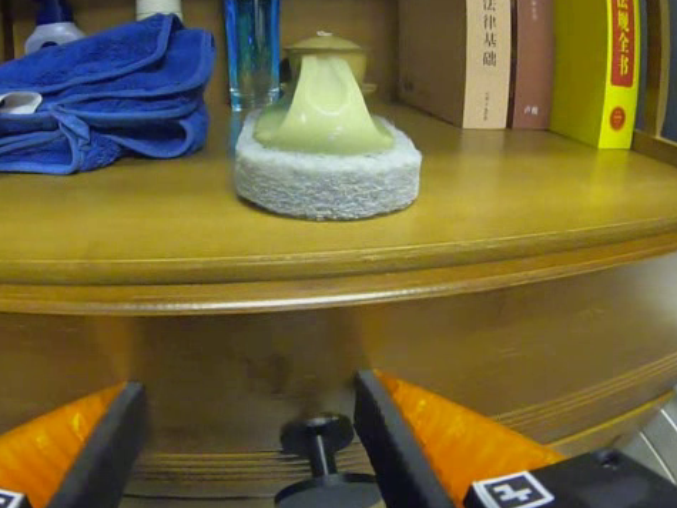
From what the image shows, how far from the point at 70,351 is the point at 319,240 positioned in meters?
0.09

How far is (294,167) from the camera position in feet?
0.52

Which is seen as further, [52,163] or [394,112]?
[394,112]

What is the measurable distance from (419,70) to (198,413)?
1.265ft

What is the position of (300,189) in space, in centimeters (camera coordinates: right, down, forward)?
(-1.3, -2.6, 16.1)

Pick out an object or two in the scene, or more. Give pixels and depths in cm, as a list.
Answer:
- folded blue towel [70, 99]: 19.7 cm
- blue bottle [251, 20]: 36.6 cm
- dark round knob [324, 463]: 14.4 cm
- scrub brush [325, 141]: 16.2 cm

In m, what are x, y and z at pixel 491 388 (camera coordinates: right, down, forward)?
(0.063, 0.062, 0.173)

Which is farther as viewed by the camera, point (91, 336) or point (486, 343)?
point (486, 343)

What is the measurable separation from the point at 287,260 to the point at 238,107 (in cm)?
30.9

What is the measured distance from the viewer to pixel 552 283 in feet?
0.51

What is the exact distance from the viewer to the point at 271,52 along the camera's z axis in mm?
389

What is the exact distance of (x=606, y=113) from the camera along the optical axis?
284 millimetres

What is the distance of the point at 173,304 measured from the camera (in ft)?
0.41

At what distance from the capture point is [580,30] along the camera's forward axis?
27.9cm

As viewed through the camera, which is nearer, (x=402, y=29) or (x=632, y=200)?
(x=632, y=200)

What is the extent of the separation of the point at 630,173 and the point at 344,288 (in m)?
0.22

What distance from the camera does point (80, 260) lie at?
13.2 cm

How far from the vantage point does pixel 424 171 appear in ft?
0.74
